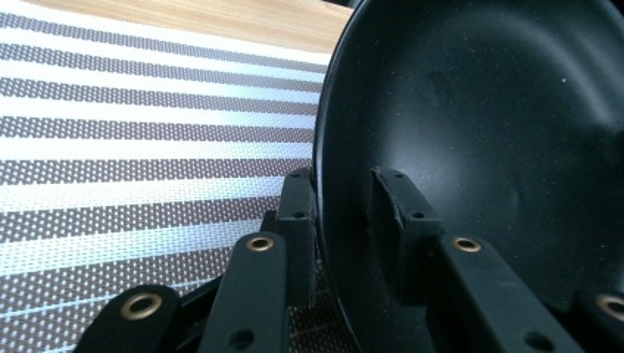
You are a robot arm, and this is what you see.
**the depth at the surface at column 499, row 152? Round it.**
Its depth is about 0.17 m.

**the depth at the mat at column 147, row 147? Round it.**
Its depth is about 0.14 m.

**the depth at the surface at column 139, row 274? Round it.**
Its depth is about 0.11 m.

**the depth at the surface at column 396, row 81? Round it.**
Its depth is about 0.14 m.

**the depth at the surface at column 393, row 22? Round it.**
Its depth is about 0.12 m.

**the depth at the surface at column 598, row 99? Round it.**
Its depth is about 0.18 m.

